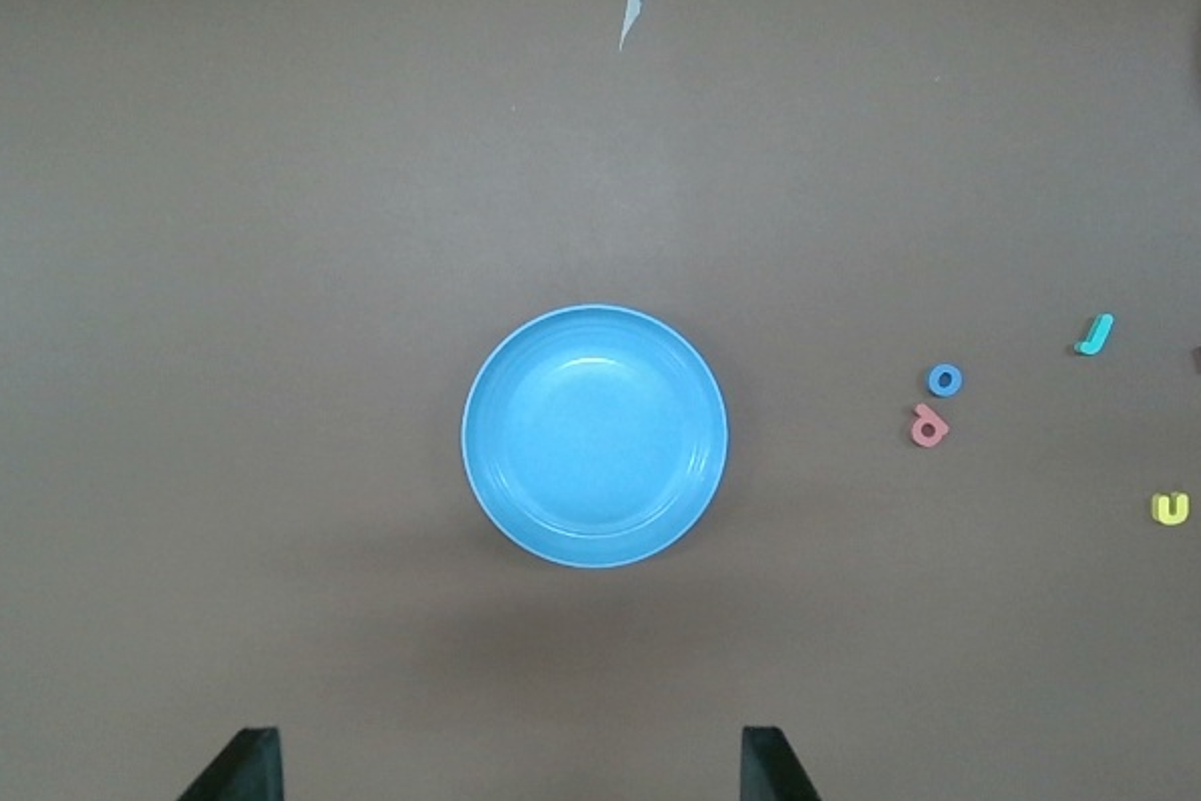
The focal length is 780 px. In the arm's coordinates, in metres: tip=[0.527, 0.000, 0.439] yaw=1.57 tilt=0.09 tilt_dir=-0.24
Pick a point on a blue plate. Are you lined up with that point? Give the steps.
Blue plate: pixel (594, 419)
Where the gripper would land: (562, 430)
Error right in the picture ≈ 0.024 m
Error up in the picture ≈ 0.007 m
Picture right, in the arm's axes = (cos(yaw), sin(yaw)) = (cos(1.57), sin(1.57)) = (0.001, 1.000)
Picture up, in the arm's axes = (-sin(yaw), cos(yaw)) = (-1.000, 0.001)
Move = error right · picture right + error up · picture up = 0.024 · (0.001, 1.000) + 0.007 · (-1.000, 0.001) = (-0.007, 0.024) m
Target = tip + move = (0.527, 0.000) + (-0.007, 0.024) = (0.520, 0.024) m
Length of the move = √((-0.007)² + 0.024²) = 0.025 m
Lined up (within 0.02 m)? 0.025 ≥ 0.02, so no
